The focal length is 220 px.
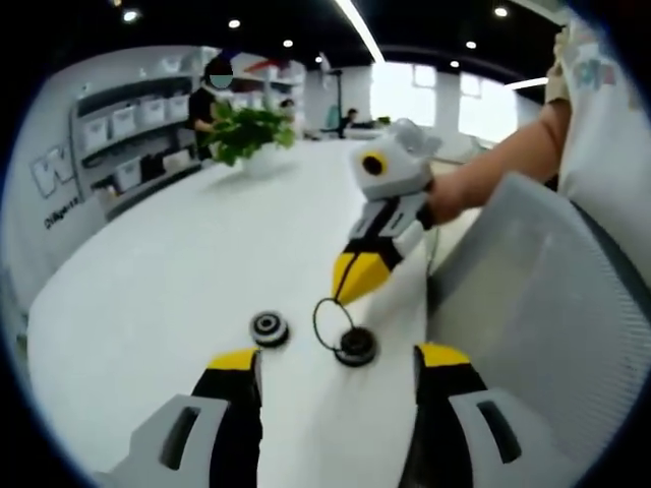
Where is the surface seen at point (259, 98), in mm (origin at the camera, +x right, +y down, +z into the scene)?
(-1139, -2367, 2646)

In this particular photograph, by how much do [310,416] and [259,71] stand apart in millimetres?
3882

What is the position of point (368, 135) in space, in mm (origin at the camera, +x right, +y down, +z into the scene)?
(532, -1682, 2865)

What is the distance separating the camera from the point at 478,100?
3240 millimetres

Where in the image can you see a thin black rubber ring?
(320, 323)

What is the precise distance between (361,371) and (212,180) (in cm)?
94.9

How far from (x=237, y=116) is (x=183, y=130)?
2.35m

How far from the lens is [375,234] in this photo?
21.7 cm

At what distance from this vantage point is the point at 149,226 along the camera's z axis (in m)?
0.49

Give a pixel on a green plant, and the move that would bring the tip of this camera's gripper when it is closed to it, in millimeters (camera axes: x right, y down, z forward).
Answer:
[245, 131], offset (-307, -469, 516)

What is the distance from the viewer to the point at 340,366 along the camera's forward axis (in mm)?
194

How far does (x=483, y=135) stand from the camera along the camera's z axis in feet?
12.00

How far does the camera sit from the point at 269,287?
29.0 centimetres

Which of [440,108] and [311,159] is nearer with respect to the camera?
[311,159]

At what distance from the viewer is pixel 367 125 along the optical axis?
134.04 inches

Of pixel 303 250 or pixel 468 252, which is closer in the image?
pixel 468 252

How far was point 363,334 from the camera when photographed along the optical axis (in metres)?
0.20

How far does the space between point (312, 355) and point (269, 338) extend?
0.05m

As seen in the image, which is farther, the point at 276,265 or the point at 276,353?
the point at 276,265
